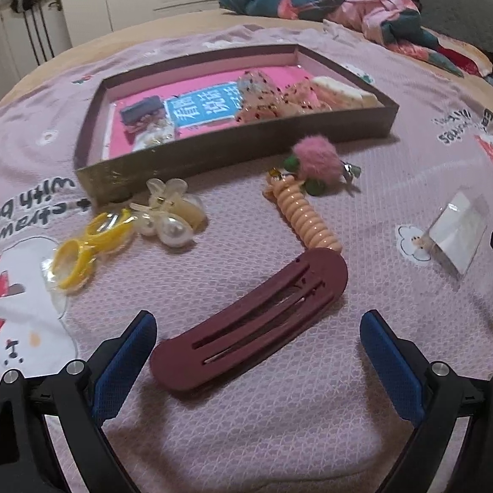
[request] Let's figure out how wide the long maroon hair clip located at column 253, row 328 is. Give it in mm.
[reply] 32 millimetres.
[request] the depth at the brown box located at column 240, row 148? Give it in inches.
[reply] 7.5 inches.
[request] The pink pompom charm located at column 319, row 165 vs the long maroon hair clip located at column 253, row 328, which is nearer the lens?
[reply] The long maroon hair clip.
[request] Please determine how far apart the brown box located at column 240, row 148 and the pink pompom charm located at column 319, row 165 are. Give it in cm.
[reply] 6.2 centimetres.
